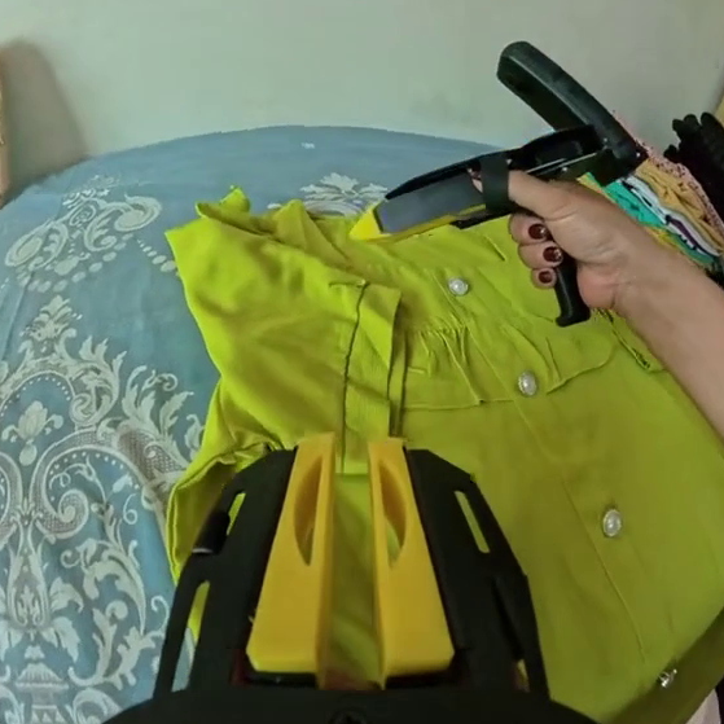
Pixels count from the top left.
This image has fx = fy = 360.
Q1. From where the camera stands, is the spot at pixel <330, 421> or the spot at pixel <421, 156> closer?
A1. I'd say the spot at pixel <330, 421>.

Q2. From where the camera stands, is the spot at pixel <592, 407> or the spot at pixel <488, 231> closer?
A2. I'd say the spot at pixel <592, 407>.

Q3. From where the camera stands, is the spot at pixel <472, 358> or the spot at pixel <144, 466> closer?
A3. I'd say the spot at pixel <144, 466>.

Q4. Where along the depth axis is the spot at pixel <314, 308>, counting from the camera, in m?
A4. I'd estimate 0.398 m.

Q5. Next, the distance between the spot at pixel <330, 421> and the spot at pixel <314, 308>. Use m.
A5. 0.139 m

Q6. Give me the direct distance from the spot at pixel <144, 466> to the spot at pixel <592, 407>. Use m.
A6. That's roughly 0.477 m.

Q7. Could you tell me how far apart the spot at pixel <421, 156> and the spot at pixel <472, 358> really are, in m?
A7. ~0.672 m

